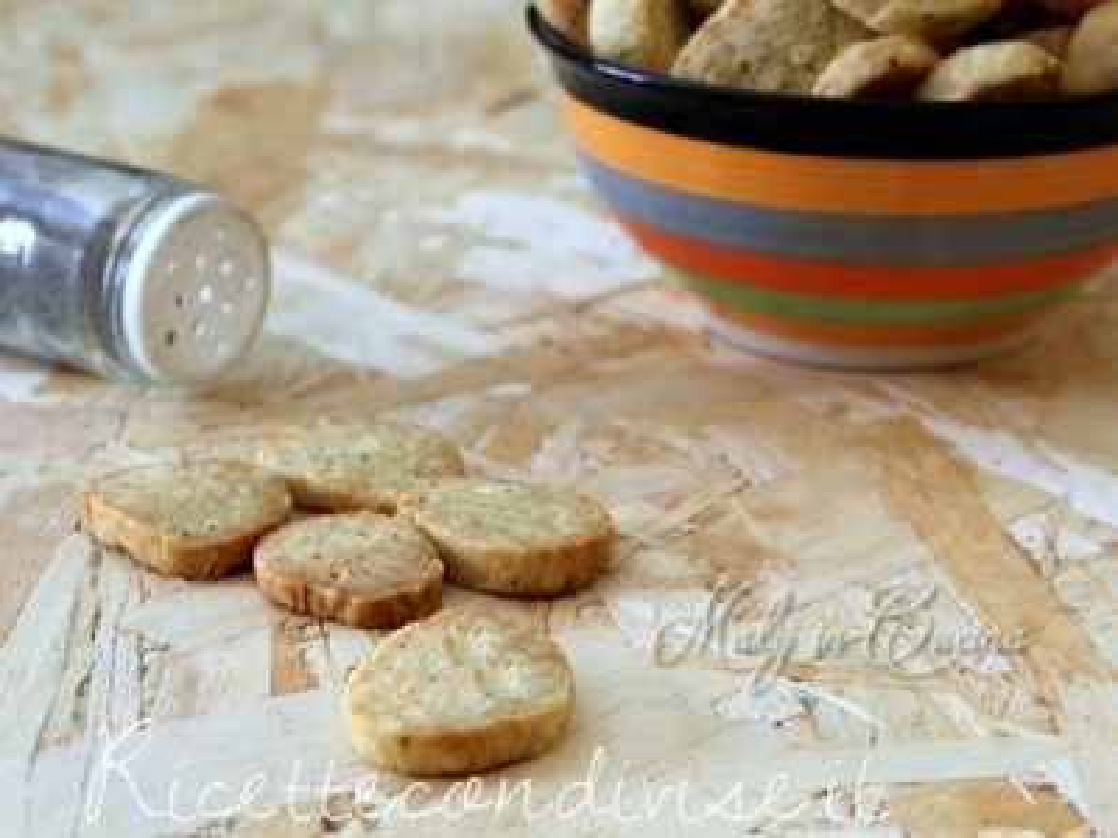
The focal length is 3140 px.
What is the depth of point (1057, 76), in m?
0.630
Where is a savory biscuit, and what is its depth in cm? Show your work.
Pixel: (456, 696)
Edge pixels: (342, 710), (574, 680)
Apparent span = sqrt((574 - 342)**2 + (710 - 680)**2) = 234 px
Physical span ~ 4.0 cm
Depth = focal length * physical span / apparent span = 3140 * 4.0 / 234 = 53.7 cm
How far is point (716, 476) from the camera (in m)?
0.634
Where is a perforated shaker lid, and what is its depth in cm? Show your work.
Pixel: (194, 289)
Edge pixels: (171, 384), (216, 194)
Apparent span = sqrt((216 - 171)**2 + (384 - 194)**2) = 195 px
Physical span ~ 4.2 cm
Depth = focal length * physical span / apparent span = 3140 * 4.2 / 195 = 67.6 cm
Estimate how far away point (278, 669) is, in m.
0.565
